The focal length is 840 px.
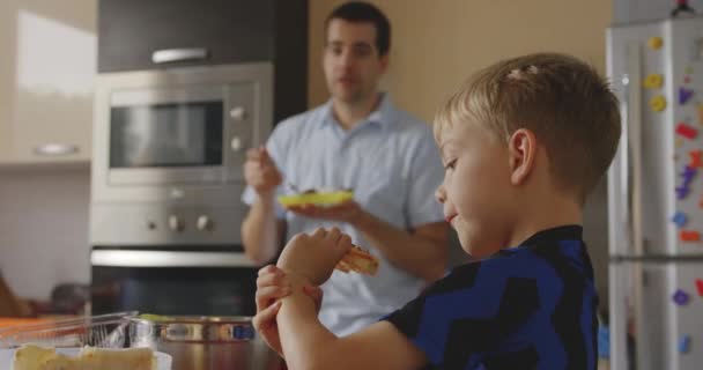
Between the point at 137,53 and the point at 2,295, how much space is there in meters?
1.00

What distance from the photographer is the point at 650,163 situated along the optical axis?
2.37 m

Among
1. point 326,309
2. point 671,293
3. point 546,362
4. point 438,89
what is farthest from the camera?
point 438,89

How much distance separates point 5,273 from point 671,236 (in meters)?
2.68

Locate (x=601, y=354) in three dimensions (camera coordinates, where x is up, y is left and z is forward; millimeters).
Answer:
(-490, -724, 2439)

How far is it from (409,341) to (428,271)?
1.12m

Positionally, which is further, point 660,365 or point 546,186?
point 660,365

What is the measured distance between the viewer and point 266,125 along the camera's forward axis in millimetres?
2594

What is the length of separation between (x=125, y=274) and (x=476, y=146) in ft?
6.88

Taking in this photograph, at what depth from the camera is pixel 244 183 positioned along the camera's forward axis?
103 inches

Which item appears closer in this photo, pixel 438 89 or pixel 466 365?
pixel 466 365

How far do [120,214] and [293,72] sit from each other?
74 centimetres

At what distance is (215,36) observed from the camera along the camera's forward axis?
8.79ft

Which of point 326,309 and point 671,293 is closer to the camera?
point 326,309

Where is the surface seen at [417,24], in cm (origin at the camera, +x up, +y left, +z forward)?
(55, -23, 288)

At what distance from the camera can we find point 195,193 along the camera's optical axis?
2.69 metres

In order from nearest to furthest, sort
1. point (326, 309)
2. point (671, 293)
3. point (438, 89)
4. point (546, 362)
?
point (546, 362), point (326, 309), point (671, 293), point (438, 89)

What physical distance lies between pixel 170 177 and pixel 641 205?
1449mm

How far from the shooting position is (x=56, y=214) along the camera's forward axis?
3.52 m

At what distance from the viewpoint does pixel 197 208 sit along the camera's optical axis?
268cm

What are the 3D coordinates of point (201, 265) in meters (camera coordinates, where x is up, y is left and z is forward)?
(-0.25, 0.47, 2.62)

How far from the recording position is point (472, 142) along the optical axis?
0.87 metres

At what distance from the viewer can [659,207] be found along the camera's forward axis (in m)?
2.36
